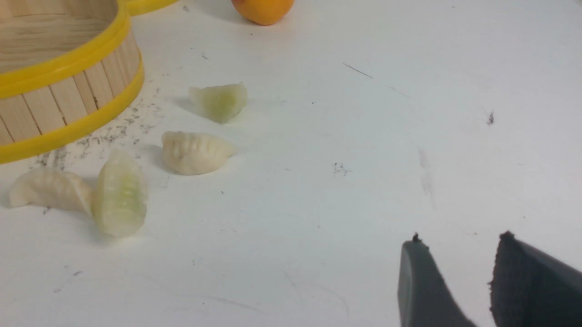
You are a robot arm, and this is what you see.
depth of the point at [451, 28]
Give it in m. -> 0.485 m
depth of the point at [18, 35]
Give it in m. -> 0.415 m
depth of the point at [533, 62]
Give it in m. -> 0.424 m
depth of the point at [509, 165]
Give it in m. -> 0.314 m
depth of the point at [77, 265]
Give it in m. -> 0.255 m
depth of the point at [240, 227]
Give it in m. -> 0.274 m
